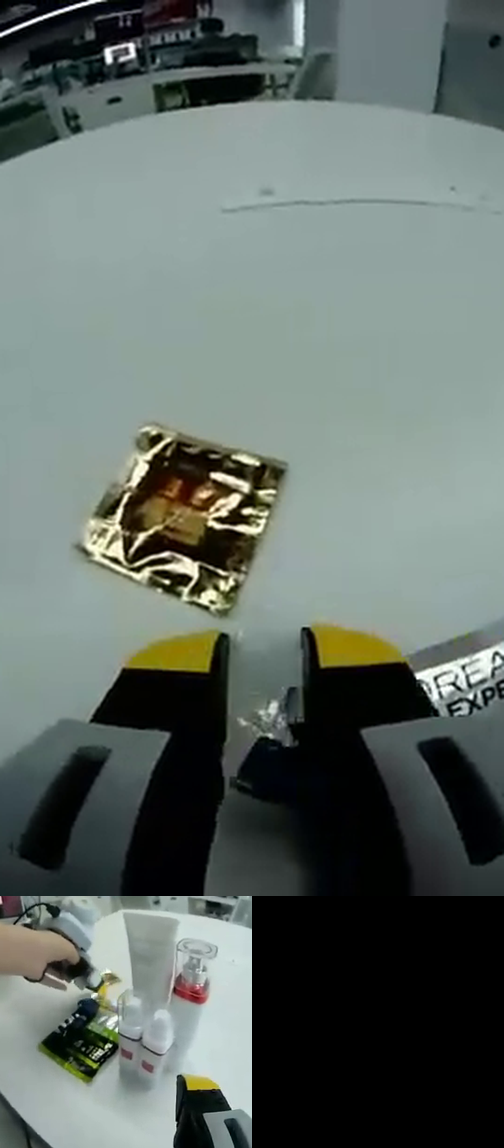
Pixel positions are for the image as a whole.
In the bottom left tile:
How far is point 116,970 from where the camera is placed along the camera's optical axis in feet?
1.47

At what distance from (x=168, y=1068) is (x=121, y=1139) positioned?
11.6 centimetres

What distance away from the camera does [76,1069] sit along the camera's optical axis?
246 millimetres

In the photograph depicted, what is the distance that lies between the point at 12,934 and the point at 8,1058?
213 millimetres

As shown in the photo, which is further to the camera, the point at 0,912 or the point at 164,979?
the point at 0,912

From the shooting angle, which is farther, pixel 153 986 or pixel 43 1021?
pixel 43 1021

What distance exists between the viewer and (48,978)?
0.26 meters

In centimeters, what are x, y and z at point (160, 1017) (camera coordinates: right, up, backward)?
(3.1, 0.3, -15.6)

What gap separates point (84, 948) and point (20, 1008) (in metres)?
0.22

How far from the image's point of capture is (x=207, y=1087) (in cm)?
9.6

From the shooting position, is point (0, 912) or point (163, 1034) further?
point (0, 912)

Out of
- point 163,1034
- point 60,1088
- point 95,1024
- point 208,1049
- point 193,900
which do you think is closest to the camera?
point 163,1034

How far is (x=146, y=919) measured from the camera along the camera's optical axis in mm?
154

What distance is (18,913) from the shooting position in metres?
0.50

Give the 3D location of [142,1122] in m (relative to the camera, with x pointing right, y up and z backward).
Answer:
(0.029, -0.122, -0.196)

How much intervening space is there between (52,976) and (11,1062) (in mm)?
164

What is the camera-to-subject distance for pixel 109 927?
73.8cm

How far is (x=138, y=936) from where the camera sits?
0.17 m

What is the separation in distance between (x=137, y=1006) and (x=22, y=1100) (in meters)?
0.20

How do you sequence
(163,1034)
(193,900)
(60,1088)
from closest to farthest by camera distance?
(163,1034) < (60,1088) < (193,900)

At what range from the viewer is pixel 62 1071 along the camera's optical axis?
246mm

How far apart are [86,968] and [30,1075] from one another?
0.19 metres

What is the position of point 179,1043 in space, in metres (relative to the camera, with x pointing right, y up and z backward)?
(0.066, -0.027, -0.207)
